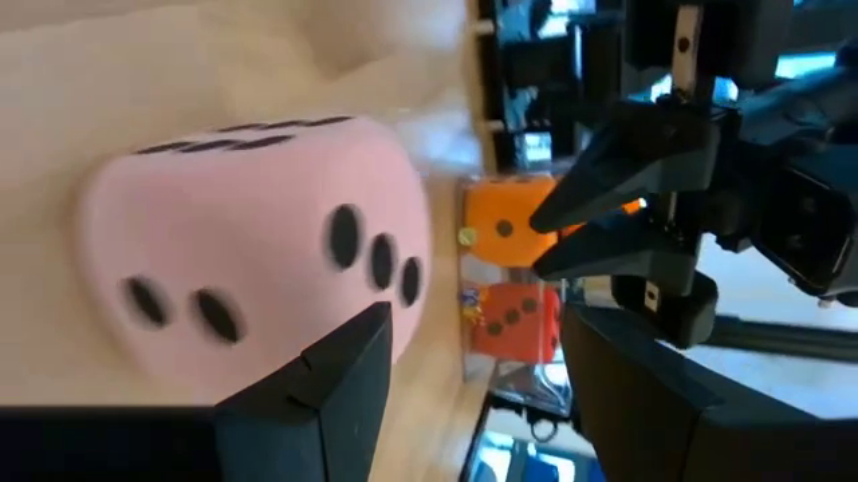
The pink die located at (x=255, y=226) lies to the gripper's left.
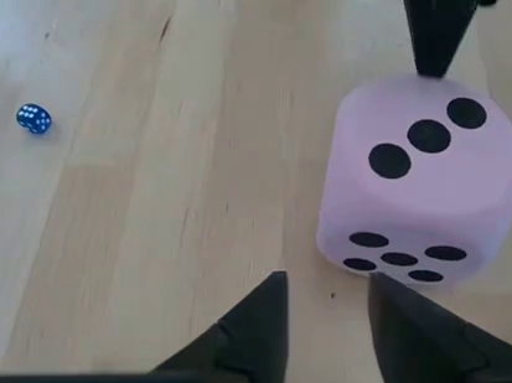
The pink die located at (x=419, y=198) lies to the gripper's right.
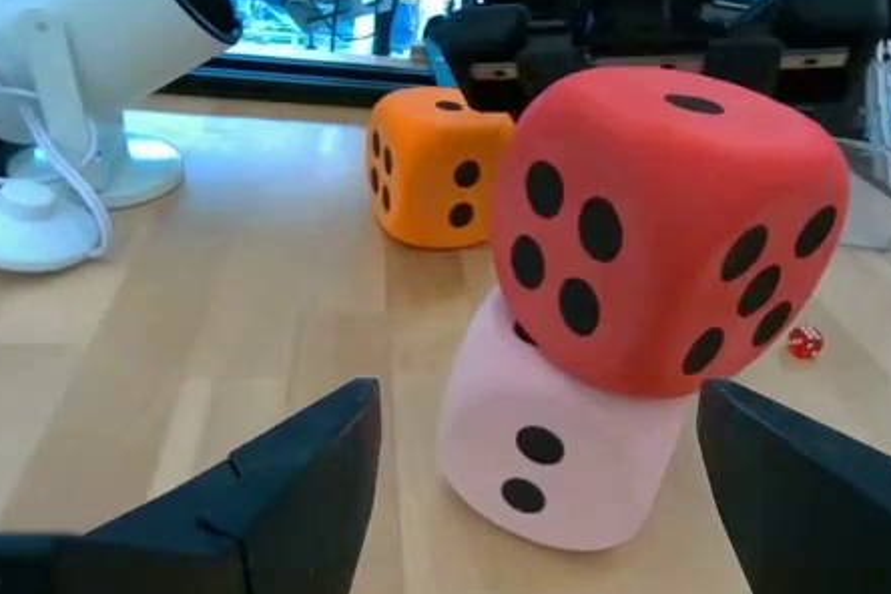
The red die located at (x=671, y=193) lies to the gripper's right.
